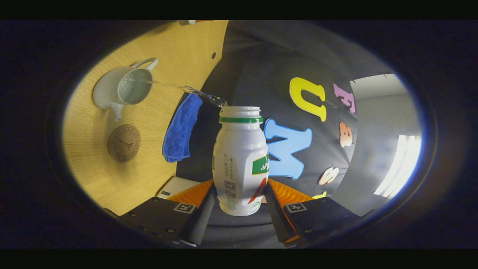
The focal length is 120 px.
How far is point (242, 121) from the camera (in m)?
0.092
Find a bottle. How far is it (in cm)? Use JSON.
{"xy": [239, 153], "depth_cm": 9.2}
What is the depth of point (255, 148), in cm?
9.5
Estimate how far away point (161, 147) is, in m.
0.278
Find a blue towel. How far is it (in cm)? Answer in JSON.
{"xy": [174, 145], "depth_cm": 32.1}
